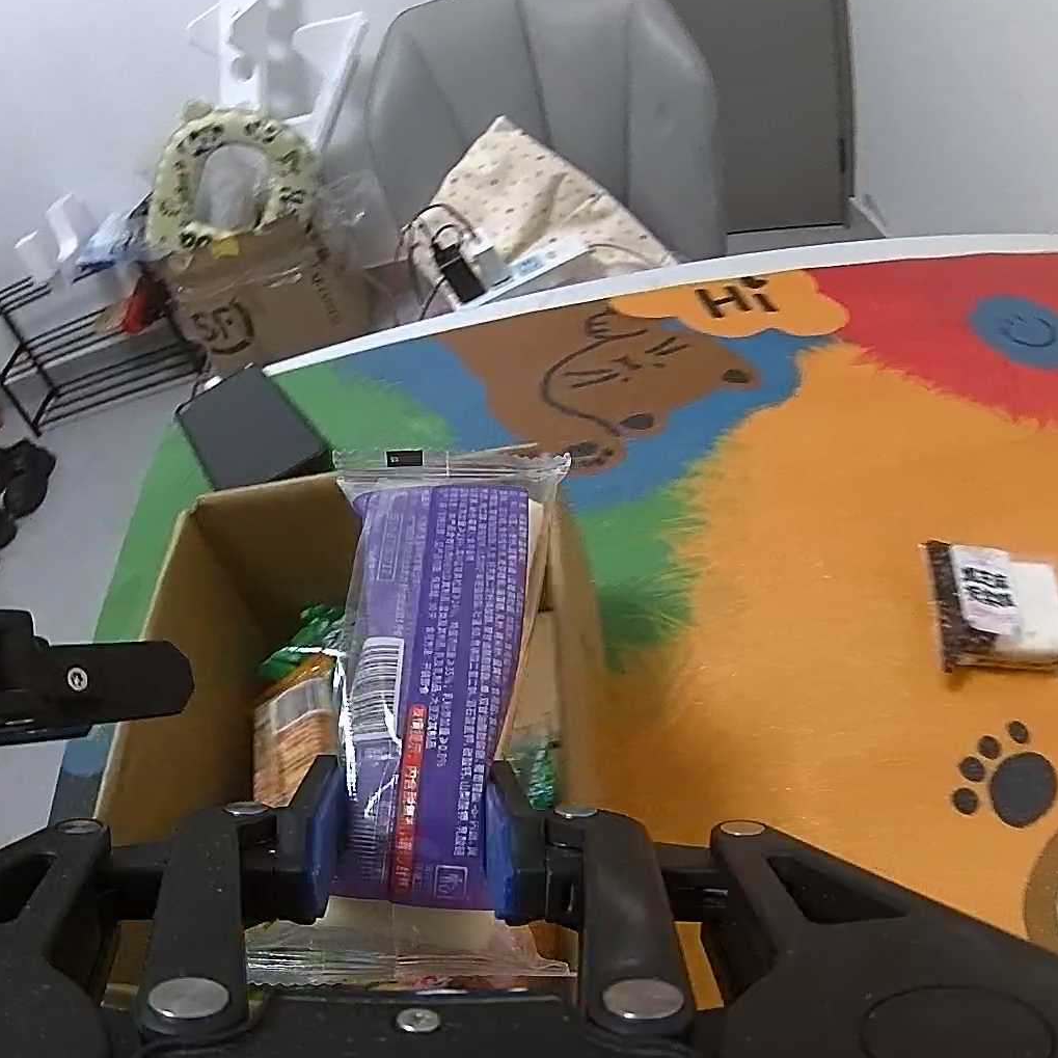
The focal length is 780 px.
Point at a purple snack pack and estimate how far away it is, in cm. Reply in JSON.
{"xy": [444, 552], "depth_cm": 16.1}
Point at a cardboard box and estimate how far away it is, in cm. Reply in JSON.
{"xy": [271, 294], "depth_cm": 172.0}
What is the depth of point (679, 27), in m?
0.78
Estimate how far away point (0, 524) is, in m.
1.85
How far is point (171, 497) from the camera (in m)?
0.51
